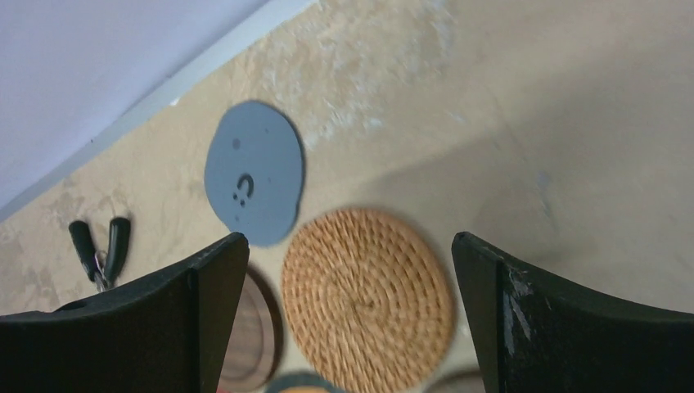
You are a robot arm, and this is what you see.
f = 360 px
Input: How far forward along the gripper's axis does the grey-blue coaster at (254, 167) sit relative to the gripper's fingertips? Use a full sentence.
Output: The gripper's remaining advance to be level with the grey-blue coaster at (254, 167) is 0.072 m.
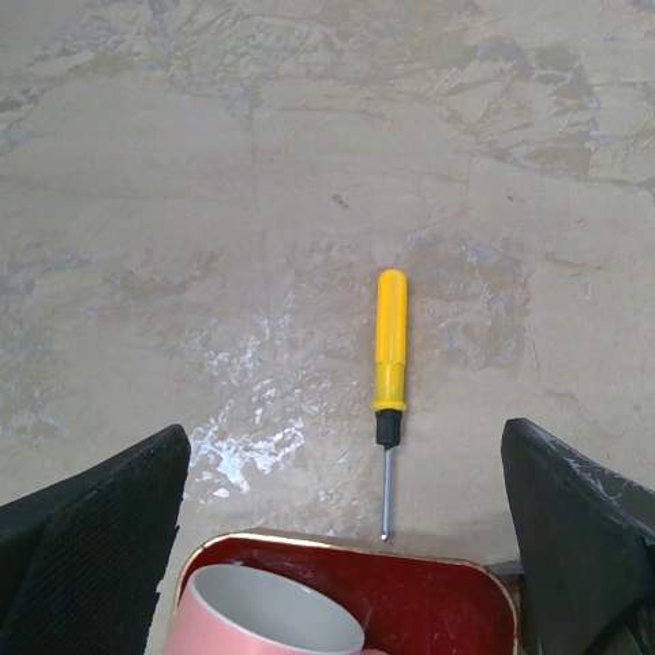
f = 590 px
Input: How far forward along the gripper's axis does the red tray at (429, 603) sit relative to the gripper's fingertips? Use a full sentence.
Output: The gripper's remaining advance to be level with the red tray at (429, 603) is 0.015 m.
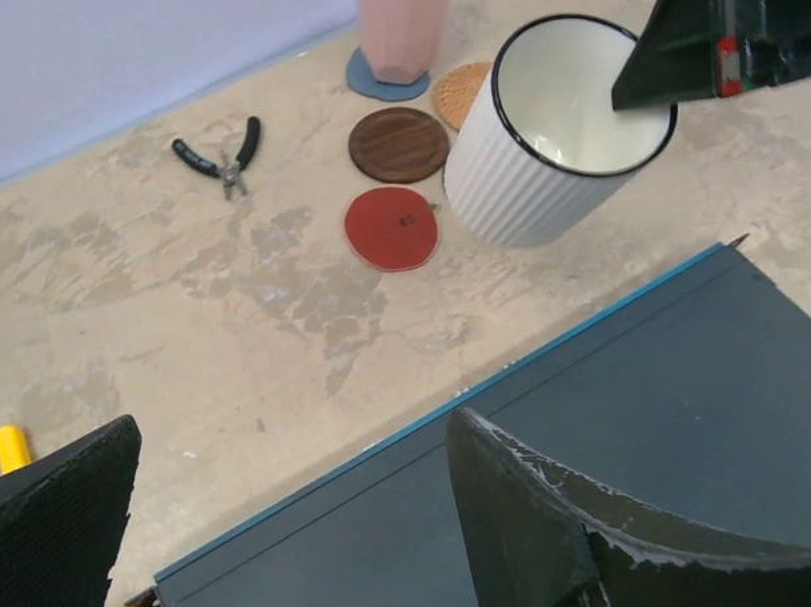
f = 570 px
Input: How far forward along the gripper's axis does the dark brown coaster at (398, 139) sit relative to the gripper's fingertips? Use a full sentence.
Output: The gripper's remaining advance to be level with the dark brown coaster at (398, 139) is 0.394 m.
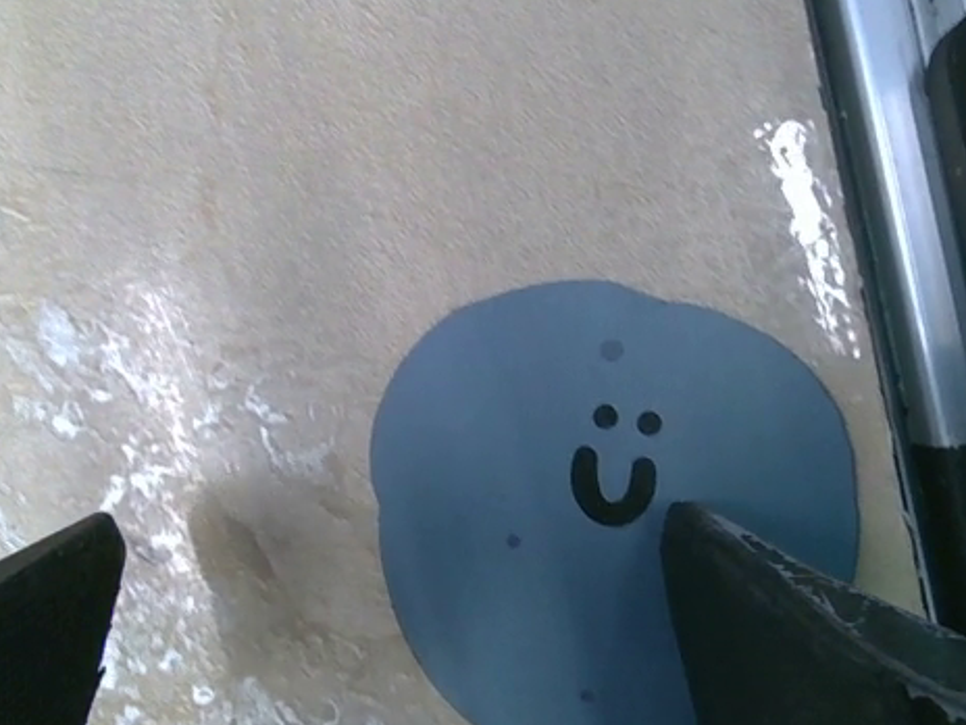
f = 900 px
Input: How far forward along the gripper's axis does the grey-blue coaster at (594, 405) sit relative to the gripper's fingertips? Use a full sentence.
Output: The gripper's remaining advance to be level with the grey-blue coaster at (594, 405) is 0.019 m.
